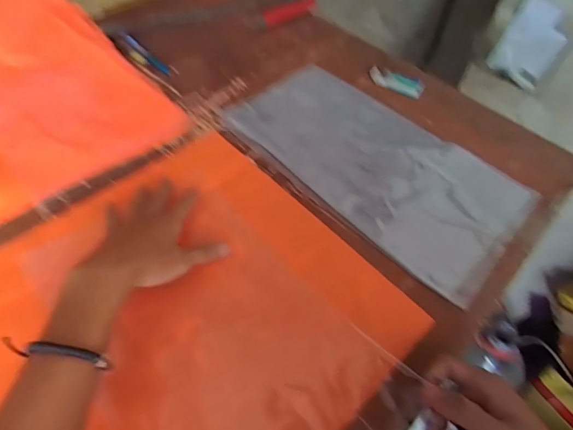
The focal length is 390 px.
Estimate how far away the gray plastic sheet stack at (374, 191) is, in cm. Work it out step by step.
Endpoints: (232, 107), (486, 275)
Actual span: about 40.3 cm
Span in pixels = sqrt((486 - 232)^2 + (275 - 107)^2) = 305 px
Depth = focal length * actual span / span in pixels = 390 * 40.3 / 305 = 51.5 cm
